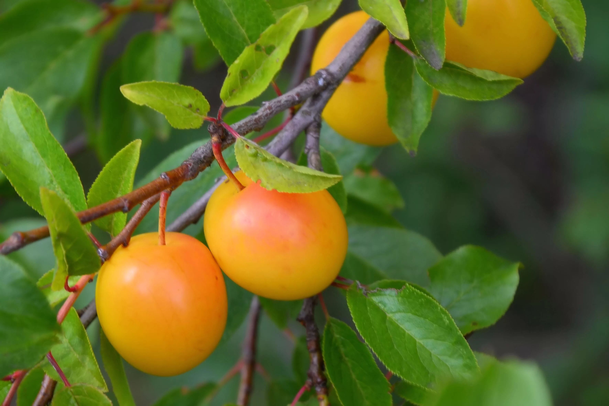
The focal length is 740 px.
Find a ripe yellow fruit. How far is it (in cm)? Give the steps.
Position in the image: (276, 239)
Endpoints: (206, 216), (343, 260)
Apparent size = √((343 - 206)² + (260 - 216)²) = 144 px
True size ≈ 3.3 cm
Depth = focal length · true size / apparent size = 740 · 3.3 / 144 = 17.0 cm
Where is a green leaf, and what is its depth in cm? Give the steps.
Position in the image: (411, 335)
Endpoints: (348, 291), (472, 376)
Apparent size = √((472 - 348)² + (376 - 291)²) = 150 px
True size ≈ 3.6 cm
Depth = focal length · true size / apparent size = 740 · 3.6 / 150 = 17.8 cm
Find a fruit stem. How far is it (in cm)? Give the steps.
Position in the image: (162, 215)
Endpoints: (160, 245), (164, 190)
Apparent size = √((164 - 160)² + (245 - 190)²) = 55 px
True size ≈ 1.2 cm
Depth = focal length · true size / apparent size = 740 · 1.2 / 55 = 16.1 cm
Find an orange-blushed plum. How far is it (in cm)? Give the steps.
Position in the image: (162, 303)
Endpoints: (151, 232), (173, 374)
Apparent size = √((173 - 151)² + (374 - 232)²) = 144 px
True size ≈ 3.2 cm
Depth = focal length · true size / apparent size = 740 · 3.2 / 144 = 16.4 cm
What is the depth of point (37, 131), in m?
0.178
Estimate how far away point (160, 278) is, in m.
0.166
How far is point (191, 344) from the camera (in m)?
0.172
